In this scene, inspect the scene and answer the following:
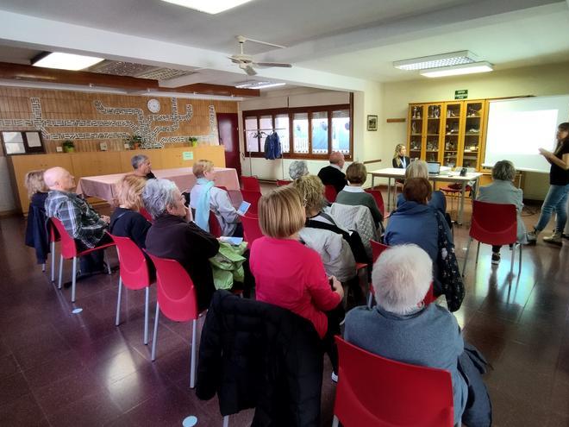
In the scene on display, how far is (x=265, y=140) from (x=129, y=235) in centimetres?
773

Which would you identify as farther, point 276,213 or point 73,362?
point 73,362

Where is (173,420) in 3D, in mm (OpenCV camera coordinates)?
(-571, 1081, 1830)

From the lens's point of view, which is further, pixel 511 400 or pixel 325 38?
pixel 325 38

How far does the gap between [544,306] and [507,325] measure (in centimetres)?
52

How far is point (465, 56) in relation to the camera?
15.9 ft

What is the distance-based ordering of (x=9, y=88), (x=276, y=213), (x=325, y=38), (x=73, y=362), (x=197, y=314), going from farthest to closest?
(x=9, y=88)
(x=325, y=38)
(x=73, y=362)
(x=197, y=314)
(x=276, y=213)

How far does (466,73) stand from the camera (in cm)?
638

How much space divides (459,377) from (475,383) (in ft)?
0.52

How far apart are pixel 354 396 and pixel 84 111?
8791 mm

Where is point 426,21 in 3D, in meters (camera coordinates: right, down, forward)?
(1.52, -2.05, 3.51)

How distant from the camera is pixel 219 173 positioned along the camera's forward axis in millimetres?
6629

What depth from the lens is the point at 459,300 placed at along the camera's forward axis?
2114mm

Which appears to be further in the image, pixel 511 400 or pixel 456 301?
pixel 456 301

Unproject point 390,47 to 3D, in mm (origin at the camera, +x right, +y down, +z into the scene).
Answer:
(1546, -2386, 4790)

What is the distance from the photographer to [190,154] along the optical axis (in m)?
9.04

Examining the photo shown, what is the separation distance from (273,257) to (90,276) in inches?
123

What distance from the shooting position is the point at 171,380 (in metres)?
2.13

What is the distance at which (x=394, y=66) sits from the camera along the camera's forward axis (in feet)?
20.0

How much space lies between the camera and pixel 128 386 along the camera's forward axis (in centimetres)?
212

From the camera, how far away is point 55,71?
19.4 feet

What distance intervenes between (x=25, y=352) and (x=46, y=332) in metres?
0.24

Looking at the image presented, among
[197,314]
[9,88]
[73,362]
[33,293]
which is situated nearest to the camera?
[197,314]
